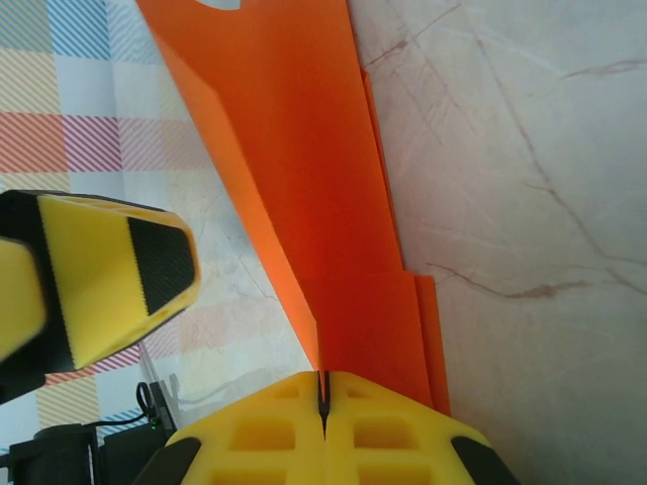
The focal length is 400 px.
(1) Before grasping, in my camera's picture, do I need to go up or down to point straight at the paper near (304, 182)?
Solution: Up.
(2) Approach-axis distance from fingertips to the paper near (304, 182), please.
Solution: Approximately 0.019 m.
